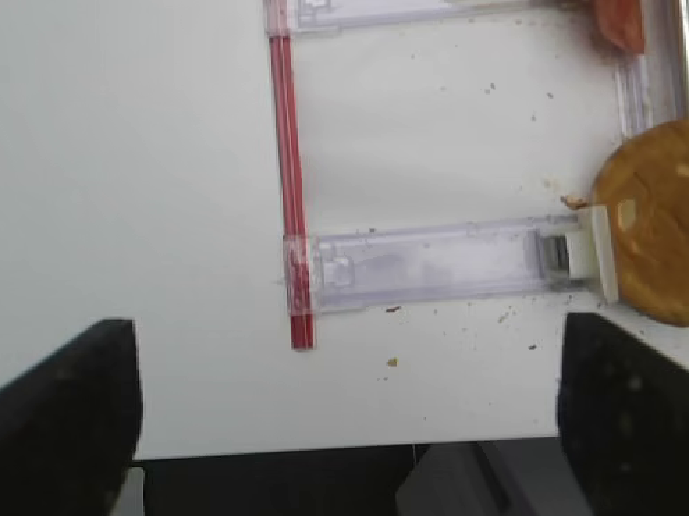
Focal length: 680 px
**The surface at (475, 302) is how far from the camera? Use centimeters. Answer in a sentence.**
The surface at (475, 302) lies at roughly 32.8 centimeters from the camera.

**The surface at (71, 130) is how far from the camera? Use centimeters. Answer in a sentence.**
The surface at (71, 130) lies at roughly 33.5 centimeters from the camera.

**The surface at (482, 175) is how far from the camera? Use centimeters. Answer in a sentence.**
The surface at (482, 175) lies at roughly 32.5 centimeters from the camera.

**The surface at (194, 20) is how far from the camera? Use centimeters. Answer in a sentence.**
The surface at (194, 20) lies at roughly 33.1 centimeters from the camera.

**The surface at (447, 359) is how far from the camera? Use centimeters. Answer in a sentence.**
The surface at (447, 359) lies at roughly 32.9 centimeters from the camera.

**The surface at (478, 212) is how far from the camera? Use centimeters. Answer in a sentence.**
The surface at (478, 212) lies at roughly 32.6 centimeters from the camera.

